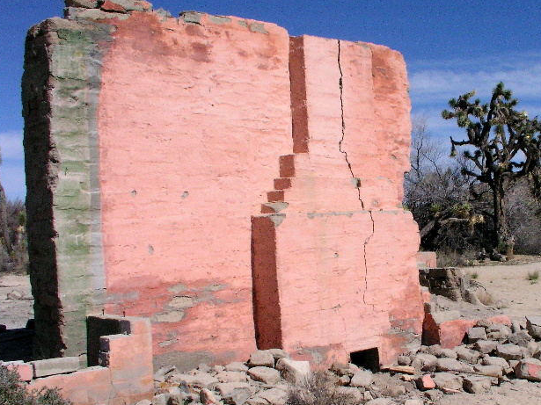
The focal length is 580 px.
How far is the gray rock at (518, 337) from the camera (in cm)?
814.1
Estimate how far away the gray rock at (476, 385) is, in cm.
682.4
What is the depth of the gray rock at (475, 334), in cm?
826.6
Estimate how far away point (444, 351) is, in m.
7.883
